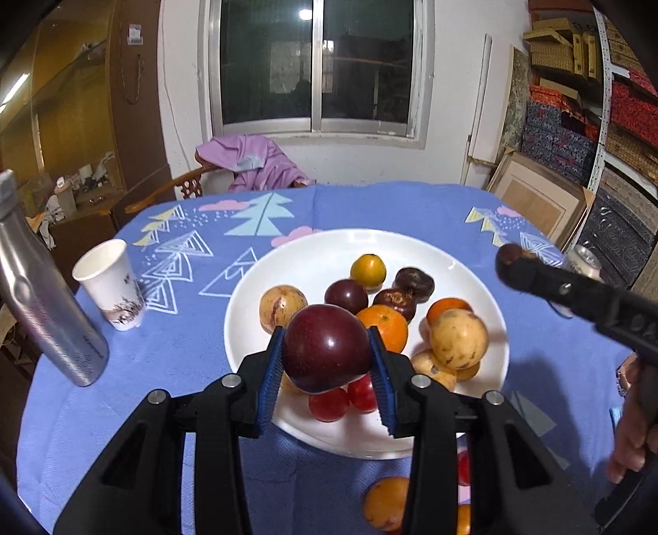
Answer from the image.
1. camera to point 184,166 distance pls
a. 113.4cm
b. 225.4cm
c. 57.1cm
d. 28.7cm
a
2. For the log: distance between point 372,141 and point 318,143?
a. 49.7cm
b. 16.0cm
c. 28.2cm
c
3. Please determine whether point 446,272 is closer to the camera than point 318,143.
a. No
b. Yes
b
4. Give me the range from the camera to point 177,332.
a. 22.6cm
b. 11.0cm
a
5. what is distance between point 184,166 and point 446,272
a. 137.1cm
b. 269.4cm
a
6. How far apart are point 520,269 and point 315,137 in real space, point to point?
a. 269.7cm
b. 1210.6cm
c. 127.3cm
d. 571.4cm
c
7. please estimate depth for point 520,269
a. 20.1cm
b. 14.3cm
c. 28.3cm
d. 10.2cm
d
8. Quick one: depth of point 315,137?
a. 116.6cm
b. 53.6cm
a
